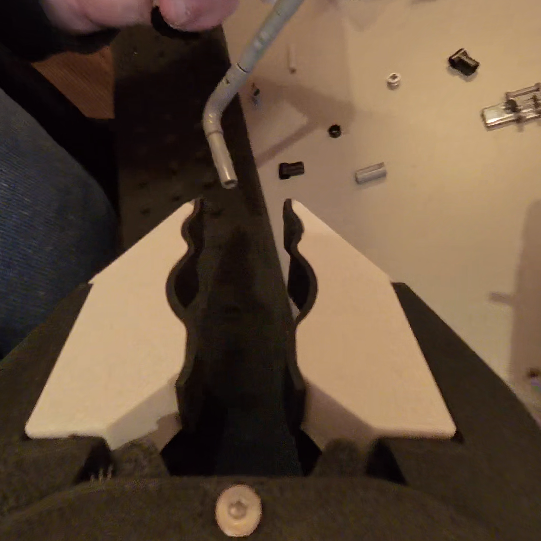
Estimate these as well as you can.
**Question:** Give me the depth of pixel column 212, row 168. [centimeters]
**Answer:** 24.0 centimeters

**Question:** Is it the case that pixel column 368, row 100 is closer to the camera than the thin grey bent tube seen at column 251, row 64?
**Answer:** No

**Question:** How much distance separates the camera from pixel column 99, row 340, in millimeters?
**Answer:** 77 millimeters

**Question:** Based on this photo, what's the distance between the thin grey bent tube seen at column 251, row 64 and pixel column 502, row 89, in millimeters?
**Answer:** 143 millimeters

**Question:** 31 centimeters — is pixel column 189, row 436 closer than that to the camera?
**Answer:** Yes

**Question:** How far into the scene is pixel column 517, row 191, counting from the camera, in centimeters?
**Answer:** 19.6 centimeters

